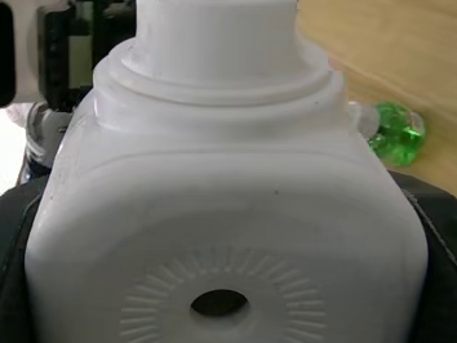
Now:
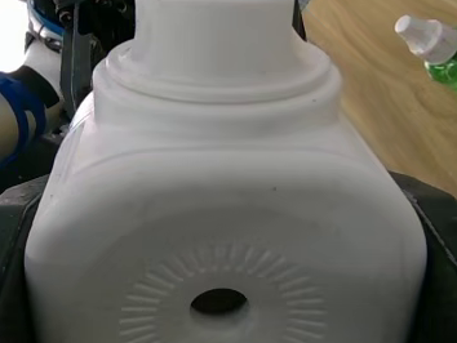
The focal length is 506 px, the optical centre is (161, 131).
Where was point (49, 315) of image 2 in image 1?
on the gripper
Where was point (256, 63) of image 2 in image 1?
moved
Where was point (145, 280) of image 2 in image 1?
on the gripper
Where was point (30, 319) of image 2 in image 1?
on the gripper
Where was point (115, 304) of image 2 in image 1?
on the gripper
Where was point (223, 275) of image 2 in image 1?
on the gripper
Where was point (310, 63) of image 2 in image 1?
on the gripper
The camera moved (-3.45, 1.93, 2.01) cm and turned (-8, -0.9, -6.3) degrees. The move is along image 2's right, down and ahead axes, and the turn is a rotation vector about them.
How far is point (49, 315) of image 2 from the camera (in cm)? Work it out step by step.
In image 1: it moves with the camera, so can't triangulate
Depth ≈ 7.1 cm
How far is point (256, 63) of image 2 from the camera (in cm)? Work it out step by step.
In image 1: it moved, so can't triangulate
Depth ≈ 6.6 cm
